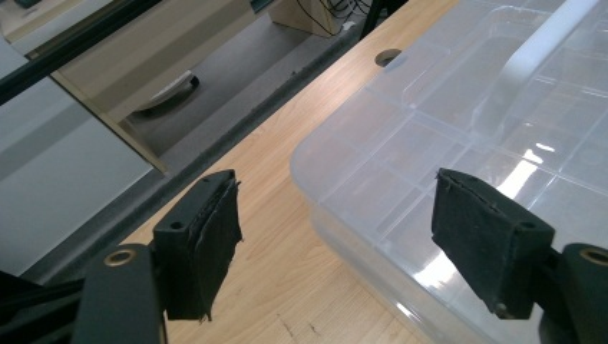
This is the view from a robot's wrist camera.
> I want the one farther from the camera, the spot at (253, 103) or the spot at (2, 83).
the spot at (253, 103)
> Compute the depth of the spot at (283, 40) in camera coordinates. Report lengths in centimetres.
186.1 cm
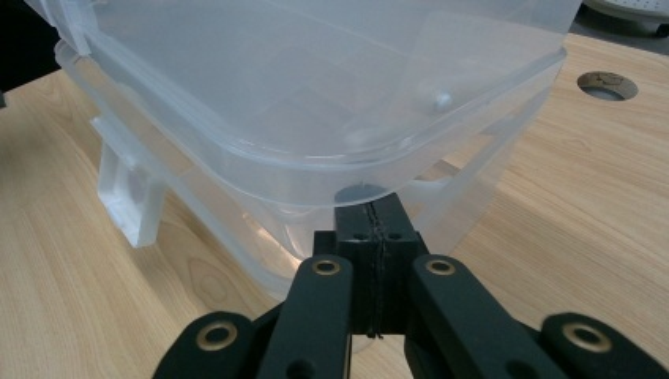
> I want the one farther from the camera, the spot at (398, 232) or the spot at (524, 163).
the spot at (524, 163)
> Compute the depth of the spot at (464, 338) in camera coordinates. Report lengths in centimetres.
5.1 cm
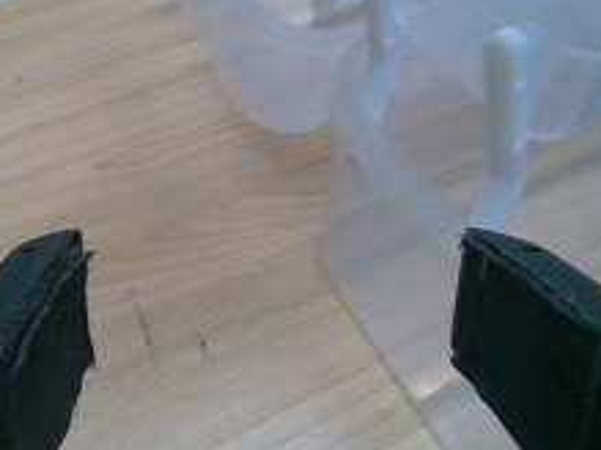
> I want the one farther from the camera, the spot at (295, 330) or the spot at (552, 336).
the spot at (295, 330)
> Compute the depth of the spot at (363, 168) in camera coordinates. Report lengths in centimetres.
20.3 cm
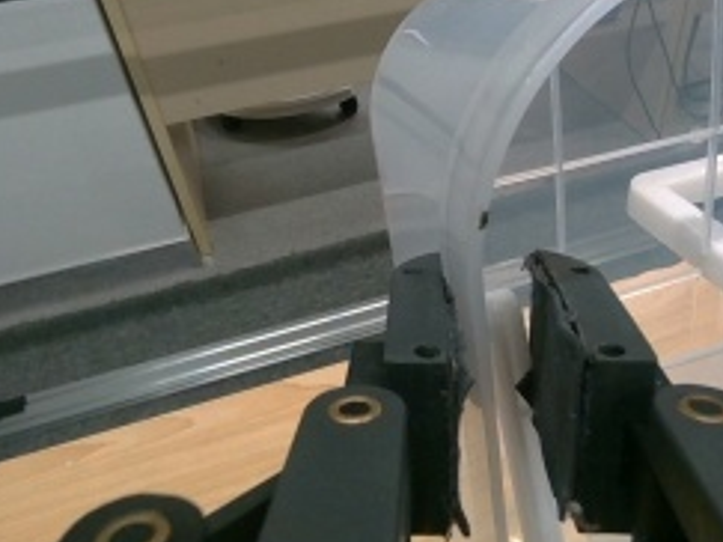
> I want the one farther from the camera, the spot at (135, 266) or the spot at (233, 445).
the spot at (135, 266)
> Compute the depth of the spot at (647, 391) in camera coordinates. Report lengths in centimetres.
7.4 cm
